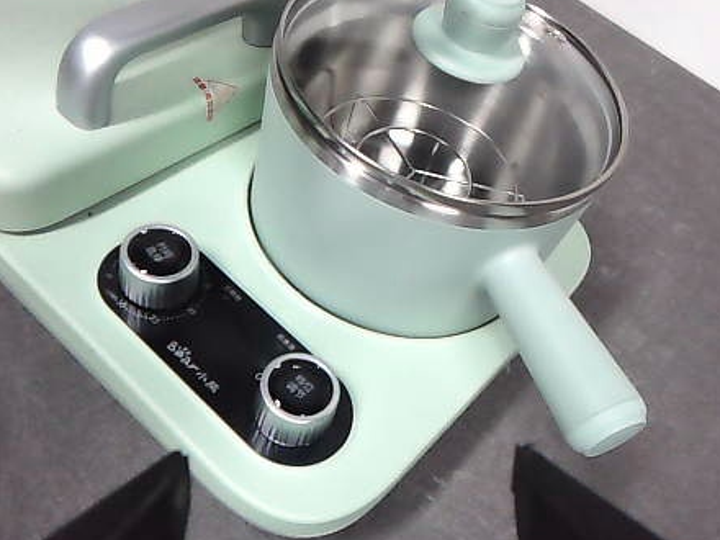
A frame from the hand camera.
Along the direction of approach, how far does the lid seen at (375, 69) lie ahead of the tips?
27.5 centimeters

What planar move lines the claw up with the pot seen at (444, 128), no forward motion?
right 4.8 centimeters, up 1.6 centimeters

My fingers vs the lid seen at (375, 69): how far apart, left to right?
right 1.2 centimeters

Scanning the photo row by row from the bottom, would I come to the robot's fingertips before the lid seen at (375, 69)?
yes

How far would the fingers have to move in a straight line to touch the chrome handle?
26.1 centimeters

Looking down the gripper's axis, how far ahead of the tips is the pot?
27.9 centimeters

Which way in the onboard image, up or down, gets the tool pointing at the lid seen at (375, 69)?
up

